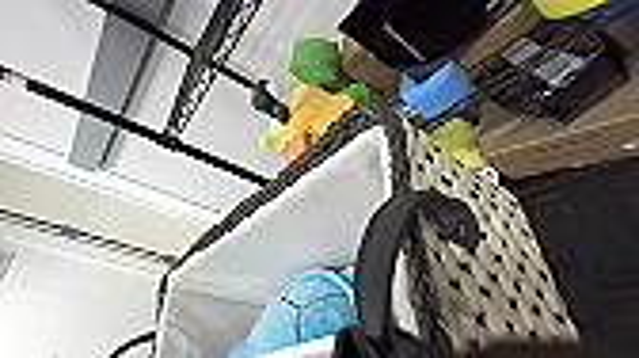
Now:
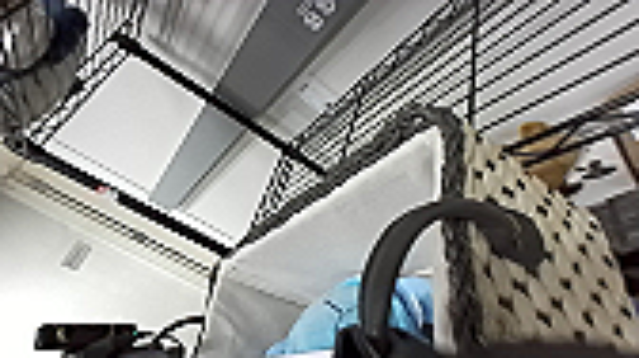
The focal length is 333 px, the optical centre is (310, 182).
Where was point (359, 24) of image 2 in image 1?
out of view
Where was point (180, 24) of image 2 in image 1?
out of view
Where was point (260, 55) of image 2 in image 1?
out of view
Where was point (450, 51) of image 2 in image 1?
out of view
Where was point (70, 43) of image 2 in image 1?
out of view
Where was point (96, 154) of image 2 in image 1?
out of view
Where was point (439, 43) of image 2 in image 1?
out of view
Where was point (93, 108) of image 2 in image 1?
out of view
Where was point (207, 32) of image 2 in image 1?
out of view
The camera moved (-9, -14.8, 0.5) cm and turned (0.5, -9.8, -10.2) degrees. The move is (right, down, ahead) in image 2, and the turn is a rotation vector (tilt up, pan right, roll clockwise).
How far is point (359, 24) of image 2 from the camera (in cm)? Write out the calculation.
Same point in image 1: out of view, so can't triangulate
Estimated depth ≈ 61.9 cm
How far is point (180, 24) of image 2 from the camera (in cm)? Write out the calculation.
Same point in image 1: out of view, so can't triangulate
Estimated depth ≈ 74.4 cm
